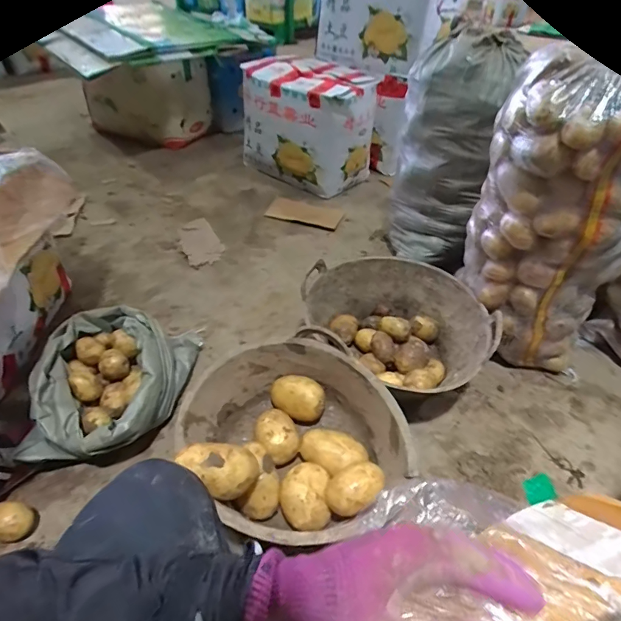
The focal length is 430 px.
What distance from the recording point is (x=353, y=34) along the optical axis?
1680 millimetres

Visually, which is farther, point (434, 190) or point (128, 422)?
point (434, 190)

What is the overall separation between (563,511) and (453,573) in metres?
0.32

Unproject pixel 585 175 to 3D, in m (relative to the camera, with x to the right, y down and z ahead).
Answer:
(0.449, -0.220, 0.700)

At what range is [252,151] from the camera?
1.76 m

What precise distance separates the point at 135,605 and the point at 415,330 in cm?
84.2

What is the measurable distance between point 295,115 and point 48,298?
1.03 metres

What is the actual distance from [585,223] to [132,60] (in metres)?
1.57

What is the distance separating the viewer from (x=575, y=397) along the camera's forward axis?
3.175ft

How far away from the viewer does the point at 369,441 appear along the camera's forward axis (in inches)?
31.38

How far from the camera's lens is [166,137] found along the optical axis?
5.855 feet

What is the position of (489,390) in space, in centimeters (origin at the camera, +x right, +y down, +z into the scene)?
(40.8, 18.3, 98.0)

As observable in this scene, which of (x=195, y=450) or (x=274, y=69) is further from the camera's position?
(x=274, y=69)

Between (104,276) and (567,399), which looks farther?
(104,276)

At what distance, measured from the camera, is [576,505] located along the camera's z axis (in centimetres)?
49.1

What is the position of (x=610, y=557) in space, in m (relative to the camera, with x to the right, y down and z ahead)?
(0.276, 0.228, 0.394)

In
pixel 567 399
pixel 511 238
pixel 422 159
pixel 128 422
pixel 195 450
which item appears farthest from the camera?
pixel 422 159

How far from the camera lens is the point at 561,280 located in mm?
841

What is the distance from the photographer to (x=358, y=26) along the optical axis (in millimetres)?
1626

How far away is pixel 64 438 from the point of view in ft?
2.47

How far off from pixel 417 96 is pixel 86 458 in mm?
1104

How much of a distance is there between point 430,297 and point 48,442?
0.86 metres

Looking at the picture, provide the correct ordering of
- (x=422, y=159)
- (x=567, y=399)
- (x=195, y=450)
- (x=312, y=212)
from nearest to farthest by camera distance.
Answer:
1. (x=195, y=450)
2. (x=567, y=399)
3. (x=422, y=159)
4. (x=312, y=212)
